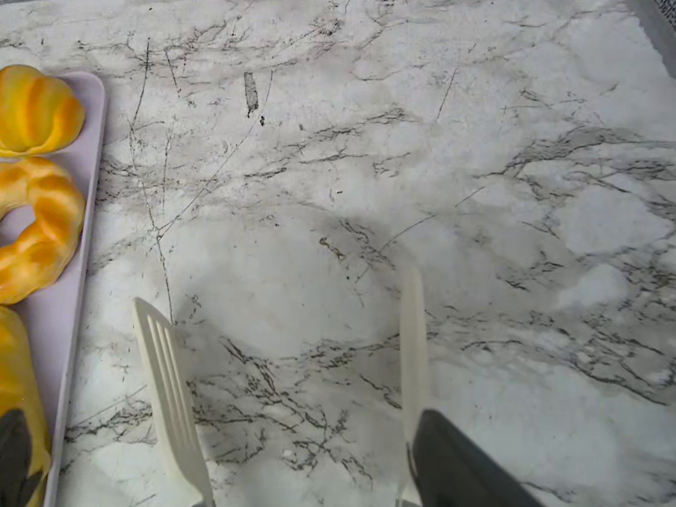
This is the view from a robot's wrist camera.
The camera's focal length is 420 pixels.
Of the point at x=437, y=38 and the point at x=17, y=498, nearest the camera position is the point at x=17, y=498.
The point at x=655, y=138 sits 320mm from the camera.
In this image, the depth of the point at x=185, y=478 is roughly 173mm.
The camera depth at the point at x=85, y=136 is 290mm.
The point at x=442, y=486 sits 102mm from the camera.
In camera coordinates, the point at x=671, y=356 has a depth of 264mm.
The distance from the point at x=437, y=38 to the point at x=655, y=138 is 152mm.
A straight line from the point at x=671, y=356 to the point at x=442, y=486 would be 212mm long.
